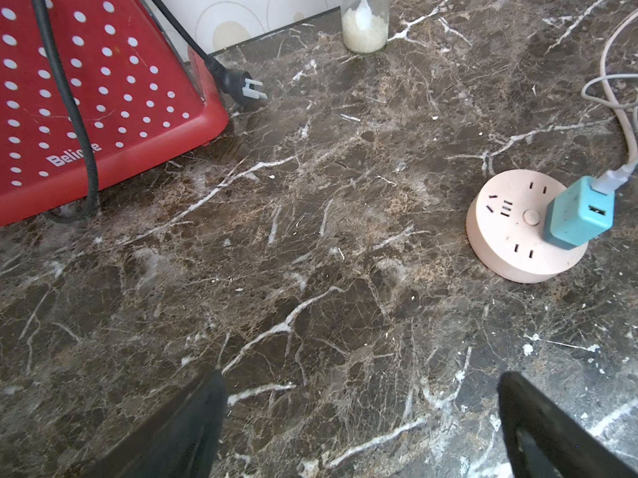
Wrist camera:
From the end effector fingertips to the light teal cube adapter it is 21.2 cm.
